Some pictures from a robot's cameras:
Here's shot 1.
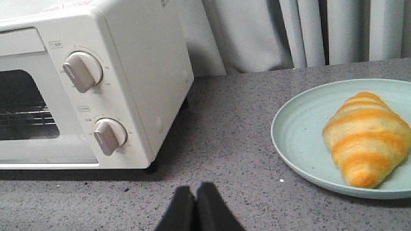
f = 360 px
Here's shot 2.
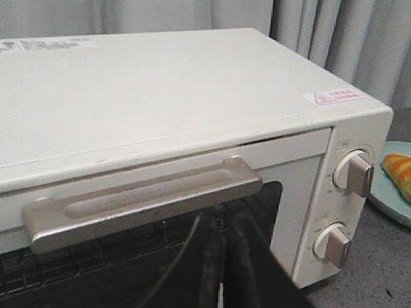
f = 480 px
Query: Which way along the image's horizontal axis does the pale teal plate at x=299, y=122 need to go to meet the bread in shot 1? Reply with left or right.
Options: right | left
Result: right
